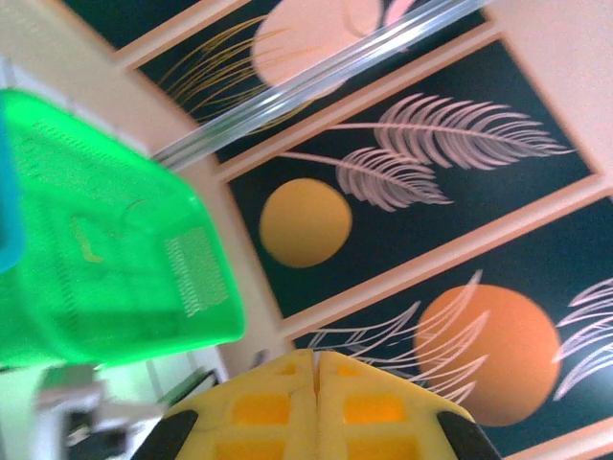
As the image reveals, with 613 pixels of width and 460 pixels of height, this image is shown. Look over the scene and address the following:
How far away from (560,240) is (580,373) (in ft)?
0.71

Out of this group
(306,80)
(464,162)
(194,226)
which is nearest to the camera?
(194,226)

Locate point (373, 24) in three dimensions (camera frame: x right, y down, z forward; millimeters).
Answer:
(131, -397, 719)

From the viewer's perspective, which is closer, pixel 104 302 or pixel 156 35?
pixel 104 302

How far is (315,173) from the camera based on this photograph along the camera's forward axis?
76.1 centimetres

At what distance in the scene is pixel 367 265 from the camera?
0.71 metres

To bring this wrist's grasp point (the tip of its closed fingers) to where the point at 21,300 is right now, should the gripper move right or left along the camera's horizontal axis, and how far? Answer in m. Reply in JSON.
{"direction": "left", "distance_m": 0.192}

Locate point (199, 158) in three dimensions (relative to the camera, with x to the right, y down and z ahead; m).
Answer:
(-0.228, -0.160, 0.821)

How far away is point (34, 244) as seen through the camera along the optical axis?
1.296 ft

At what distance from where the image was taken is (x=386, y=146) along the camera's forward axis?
0.74m

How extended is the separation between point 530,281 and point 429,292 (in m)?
0.17

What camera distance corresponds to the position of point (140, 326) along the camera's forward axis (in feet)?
1.62

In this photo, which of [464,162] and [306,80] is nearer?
[464,162]

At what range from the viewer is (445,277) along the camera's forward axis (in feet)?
2.21

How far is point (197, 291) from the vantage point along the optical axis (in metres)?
0.60

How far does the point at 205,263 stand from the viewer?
0.61 meters

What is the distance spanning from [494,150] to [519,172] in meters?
0.06

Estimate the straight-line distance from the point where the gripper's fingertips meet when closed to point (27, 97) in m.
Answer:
0.39

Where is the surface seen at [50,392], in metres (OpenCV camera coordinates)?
(-0.115, 0.072, 0.169)

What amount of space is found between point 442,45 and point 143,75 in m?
0.56

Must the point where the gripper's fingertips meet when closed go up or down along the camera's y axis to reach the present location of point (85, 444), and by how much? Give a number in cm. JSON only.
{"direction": "down", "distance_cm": 6.2}

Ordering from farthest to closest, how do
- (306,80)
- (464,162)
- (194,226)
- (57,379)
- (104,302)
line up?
(306,80) > (464,162) > (194,226) > (104,302) > (57,379)

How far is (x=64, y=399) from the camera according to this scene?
168 millimetres

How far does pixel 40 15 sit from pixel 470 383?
0.81 m

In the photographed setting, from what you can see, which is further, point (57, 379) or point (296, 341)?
point (296, 341)

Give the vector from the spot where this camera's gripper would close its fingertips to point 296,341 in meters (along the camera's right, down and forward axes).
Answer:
(-0.017, 0.172, 0.621)

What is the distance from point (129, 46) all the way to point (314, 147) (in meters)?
0.37
